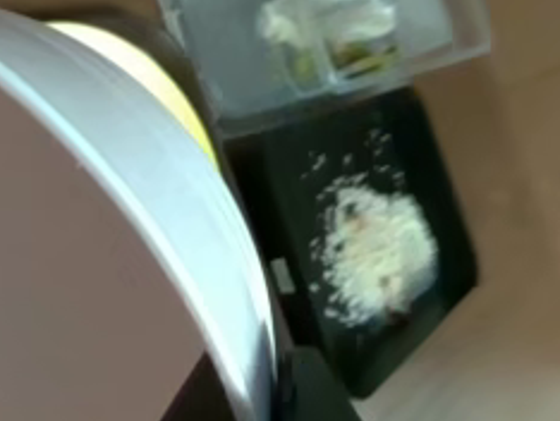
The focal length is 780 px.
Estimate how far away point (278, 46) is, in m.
0.605
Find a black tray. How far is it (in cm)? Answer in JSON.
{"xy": [369, 139], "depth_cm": 69.0}
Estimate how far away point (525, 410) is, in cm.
78.8
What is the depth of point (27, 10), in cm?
42.9
